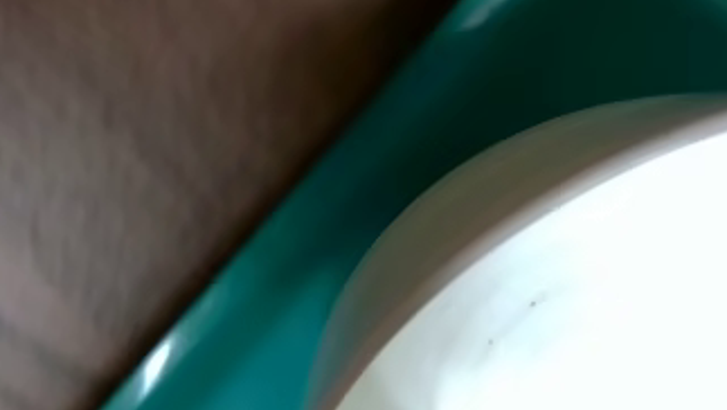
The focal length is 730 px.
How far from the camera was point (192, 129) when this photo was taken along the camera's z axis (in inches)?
4.30

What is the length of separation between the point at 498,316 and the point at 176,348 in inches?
2.08

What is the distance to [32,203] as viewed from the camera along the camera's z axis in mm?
111

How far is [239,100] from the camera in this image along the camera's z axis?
10.8 cm

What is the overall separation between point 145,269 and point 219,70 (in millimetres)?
35

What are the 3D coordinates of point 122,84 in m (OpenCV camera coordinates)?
(-0.036, -0.018, 0.106)

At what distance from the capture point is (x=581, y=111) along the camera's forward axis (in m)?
0.113

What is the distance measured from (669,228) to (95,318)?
0.297ft

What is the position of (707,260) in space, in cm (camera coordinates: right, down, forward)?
(4.9, 0.8, 11.0)

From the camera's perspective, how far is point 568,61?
0.110 meters

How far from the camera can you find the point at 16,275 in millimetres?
116

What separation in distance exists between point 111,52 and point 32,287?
1.68 inches

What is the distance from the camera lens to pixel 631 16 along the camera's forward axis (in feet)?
0.356

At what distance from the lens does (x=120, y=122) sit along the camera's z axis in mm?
108

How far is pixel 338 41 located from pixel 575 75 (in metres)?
0.034

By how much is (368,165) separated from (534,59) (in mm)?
28

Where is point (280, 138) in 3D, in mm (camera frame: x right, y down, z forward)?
(-13, -10, 111)

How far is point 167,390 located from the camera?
0.401 ft
